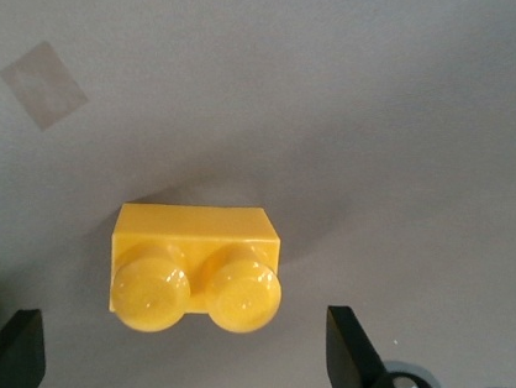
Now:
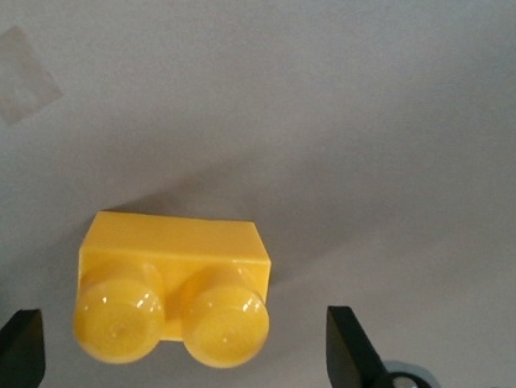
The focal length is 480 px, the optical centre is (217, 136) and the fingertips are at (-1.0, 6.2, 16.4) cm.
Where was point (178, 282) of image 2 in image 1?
[199, 260]
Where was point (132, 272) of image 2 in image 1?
[160, 252]
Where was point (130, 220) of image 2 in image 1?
[152, 210]
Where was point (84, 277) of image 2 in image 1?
[117, 259]
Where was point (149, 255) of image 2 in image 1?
[173, 238]
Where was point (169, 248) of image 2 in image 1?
[190, 232]
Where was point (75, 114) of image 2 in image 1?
[100, 117]
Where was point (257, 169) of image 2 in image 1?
[264, 160]
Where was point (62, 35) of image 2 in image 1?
[86, 47]
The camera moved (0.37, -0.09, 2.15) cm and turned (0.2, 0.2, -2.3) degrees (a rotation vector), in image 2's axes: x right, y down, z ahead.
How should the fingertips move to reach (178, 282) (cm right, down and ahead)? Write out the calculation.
Match in image 1: (199, 260)
Lens distortion: small
With the camera's turn undone = (199, 260) rotated by (-0.2, -0.2, 2.3) degrees = (192, 261)
Shift in y = 261 − 282 = -21 px
Pixels from centre = 261 − 136 = 125 px
Depth = (focal length × move down − pixels from centre × move ahead) ÷ shift = (480 × (-0.09) − 125 × 2.15) ÷ (-21) = (-43.2 − 268.75) ÷ (-21) = -311.95 ÷ (-21) = 14.9 cm
Right of the camera = (x − centre x) × depth ÷ focal length = (178 − 217) × 14.9 ÷ 480 = -1.2 cm
Down from the camera = (y − centre y) × depth ÷ focal length = (282 − 136) × 14.9 ÷ 480 = 4.5 cm
From the fingertips = (right, down, depth) − fingertips = (-1.2, 4.5, 14.9) − (-1.0, 6.2, 16.4) = (-0.2, -1.7, -1.5) cm
Between the fingers? no
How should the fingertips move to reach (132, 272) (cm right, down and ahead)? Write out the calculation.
Match in image 1: (160, 252)
Lens distortion: small
With the camera's turn undone = (160, 252) rotated by (-0.2, -0.2, 2.3) degrees = (154, 251)
Shift in x = 154 − 132 = 22 px
Pixels from centre = 154 − 217 = -63 px
Depth = (focal length × move right − pixels from centre × move ahead) ÷ shift = (480 × 0.37 − (-63) × 2.15) ÷ 22 = (177.6 − (-135.45)) ÷ 22 = 313.05 ÷ 22 = 14.2 cm
Right of the camera = (x − centre x) × depth ÷ focal length = (132 − 217) × 14.2 ÷ 480 = -2.5 cm
Down from the camera = (y − centre y) × depth ÷ focal length = (272 − 136) × 14.2 ÷ 480 = 4.0 cm
From the fingertips = (right, down, depth) − fingertips = (-2.5, 4.0, 14.2) − (-1.0, 6.2, 16.4) = (-1.5, -2.2, -2.2) cm
Between the fingers? no
